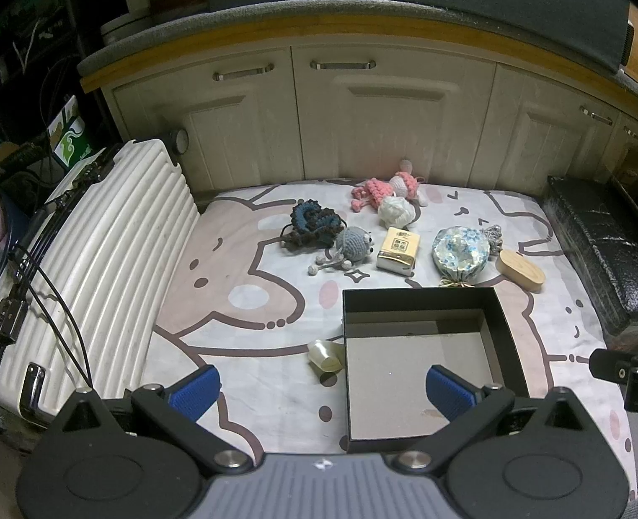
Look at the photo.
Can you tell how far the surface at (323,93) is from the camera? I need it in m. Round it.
0.49
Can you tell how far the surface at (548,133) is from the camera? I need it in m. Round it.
0.48
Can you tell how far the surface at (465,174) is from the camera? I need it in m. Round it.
0.59
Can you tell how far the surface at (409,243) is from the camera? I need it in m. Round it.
0.47
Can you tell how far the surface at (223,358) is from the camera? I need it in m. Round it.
0.38
